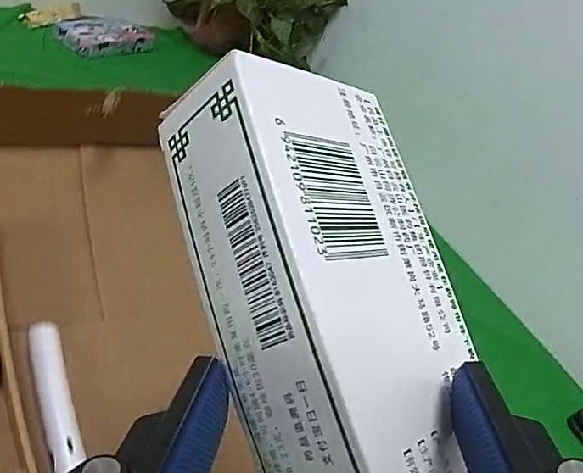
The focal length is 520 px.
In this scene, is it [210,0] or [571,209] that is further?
[210,0]

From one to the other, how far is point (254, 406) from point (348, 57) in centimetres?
103.3

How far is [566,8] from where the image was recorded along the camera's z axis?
0.645 meters

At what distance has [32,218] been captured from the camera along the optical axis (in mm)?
396

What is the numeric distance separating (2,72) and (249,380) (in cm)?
87.8

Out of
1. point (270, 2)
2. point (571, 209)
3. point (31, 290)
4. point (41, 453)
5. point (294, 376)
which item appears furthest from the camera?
point (270, 2)

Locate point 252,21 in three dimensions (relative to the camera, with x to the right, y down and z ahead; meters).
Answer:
(-0.087, -0.449, 1.037)

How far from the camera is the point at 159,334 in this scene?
402mm

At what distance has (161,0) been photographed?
1179 millimetres

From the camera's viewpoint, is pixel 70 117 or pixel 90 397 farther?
pixel 70 117

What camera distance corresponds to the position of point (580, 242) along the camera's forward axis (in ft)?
2.148

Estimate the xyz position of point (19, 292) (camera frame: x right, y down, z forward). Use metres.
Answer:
(-0.208, 0.042, 0.361)

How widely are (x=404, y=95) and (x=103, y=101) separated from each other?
0.648 metres

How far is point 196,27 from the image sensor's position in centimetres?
113.9

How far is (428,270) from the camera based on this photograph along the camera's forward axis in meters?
0.132

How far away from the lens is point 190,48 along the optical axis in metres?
1.166

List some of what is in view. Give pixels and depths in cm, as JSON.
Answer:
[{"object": "open cardboard box", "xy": [130, 172], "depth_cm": 46.5}, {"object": "small packet", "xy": [104, 38], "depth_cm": 96.7}, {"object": "long white box", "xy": [325, 308], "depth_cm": 10.7}]

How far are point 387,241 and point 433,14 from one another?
86.5 centimetres
